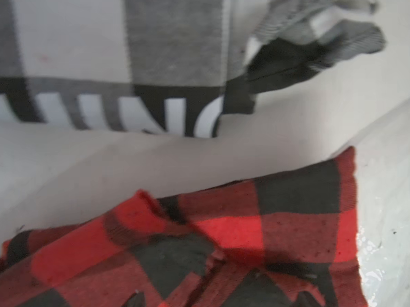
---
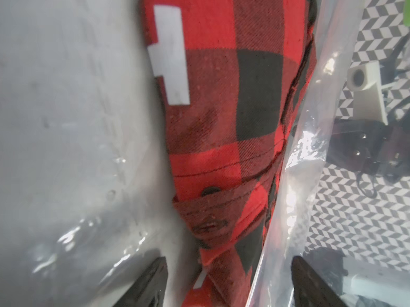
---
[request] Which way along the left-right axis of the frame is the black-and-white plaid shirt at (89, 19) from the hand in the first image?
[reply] Left.
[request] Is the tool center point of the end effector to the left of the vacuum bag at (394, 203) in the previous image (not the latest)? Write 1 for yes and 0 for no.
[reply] 1
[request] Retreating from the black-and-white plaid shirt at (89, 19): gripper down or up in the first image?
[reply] Down.
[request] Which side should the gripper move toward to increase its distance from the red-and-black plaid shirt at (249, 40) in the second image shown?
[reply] Left.
